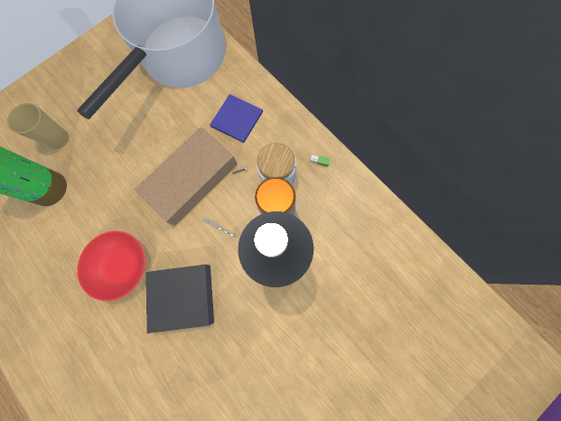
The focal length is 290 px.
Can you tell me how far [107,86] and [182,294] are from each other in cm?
39.0

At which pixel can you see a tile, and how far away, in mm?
(236, 118), 630 mm

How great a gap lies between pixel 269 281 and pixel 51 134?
0.576m

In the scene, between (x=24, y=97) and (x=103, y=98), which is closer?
(x=103, y=98)

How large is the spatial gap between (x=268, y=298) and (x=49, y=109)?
64.4cm

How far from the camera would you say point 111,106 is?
2.161ft

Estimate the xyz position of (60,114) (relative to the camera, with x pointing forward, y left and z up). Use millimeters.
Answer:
(659, 490, 214)

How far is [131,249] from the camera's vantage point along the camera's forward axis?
0.577 metres

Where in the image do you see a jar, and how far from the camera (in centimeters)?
(276, 163), 50.7 centimeters

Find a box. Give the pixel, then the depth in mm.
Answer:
(179, 298), 523 mm

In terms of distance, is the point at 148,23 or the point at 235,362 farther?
the point at 148,23

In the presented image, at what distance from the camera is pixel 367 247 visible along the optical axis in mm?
566

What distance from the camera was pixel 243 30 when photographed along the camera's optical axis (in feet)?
5.232

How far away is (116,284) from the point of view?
22.21 inches

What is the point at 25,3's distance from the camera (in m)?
0.635

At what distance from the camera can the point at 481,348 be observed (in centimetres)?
51.8

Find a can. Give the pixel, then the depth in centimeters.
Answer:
[275, 196], 46.9 centimeters

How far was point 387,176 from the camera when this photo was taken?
3.482 feet

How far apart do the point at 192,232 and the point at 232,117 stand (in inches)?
10.13

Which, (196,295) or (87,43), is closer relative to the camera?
(196,295)

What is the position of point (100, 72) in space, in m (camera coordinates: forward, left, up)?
(0.680, 0.414, 0.317)
